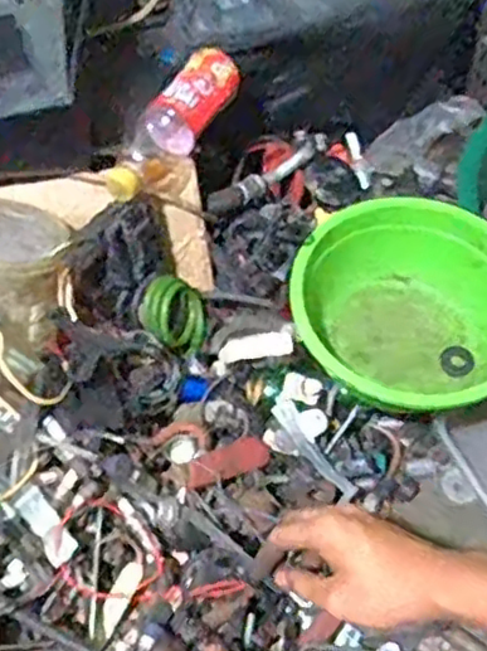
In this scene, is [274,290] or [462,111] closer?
[274,290]

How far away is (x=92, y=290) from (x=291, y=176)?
309 millimetres

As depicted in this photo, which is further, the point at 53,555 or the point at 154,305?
the point at 154,305

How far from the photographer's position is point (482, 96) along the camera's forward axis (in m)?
0.99

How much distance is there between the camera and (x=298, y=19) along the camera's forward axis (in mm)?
905

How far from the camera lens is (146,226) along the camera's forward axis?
75.1 cm

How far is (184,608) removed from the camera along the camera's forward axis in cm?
65.2

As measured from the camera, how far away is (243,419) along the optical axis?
0.77 meters

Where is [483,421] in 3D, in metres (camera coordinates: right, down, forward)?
(0.243, 0.098, 0.790)

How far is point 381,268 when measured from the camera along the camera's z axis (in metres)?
0.80

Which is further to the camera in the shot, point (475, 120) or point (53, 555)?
point (475, 120)

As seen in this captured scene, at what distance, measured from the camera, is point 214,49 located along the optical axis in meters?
0.80

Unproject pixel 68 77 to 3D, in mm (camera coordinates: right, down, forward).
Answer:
(-153, -214, 712)

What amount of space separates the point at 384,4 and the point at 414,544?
2.198 ft

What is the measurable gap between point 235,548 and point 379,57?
616mm

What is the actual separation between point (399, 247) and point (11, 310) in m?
0.38

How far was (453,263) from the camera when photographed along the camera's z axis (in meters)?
0.79

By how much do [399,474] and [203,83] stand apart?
16.84 inches

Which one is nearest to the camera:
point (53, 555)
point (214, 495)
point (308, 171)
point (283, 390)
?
point (53, 555)

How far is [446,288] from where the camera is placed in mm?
790

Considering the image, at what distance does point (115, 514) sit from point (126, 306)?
19.6cm

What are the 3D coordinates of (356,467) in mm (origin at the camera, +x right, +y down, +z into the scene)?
(108, 136, 738)

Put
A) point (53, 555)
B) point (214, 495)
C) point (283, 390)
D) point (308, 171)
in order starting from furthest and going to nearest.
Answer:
point (308, 171) > point (283, 390) > point (214, 495) > point (53, 555)
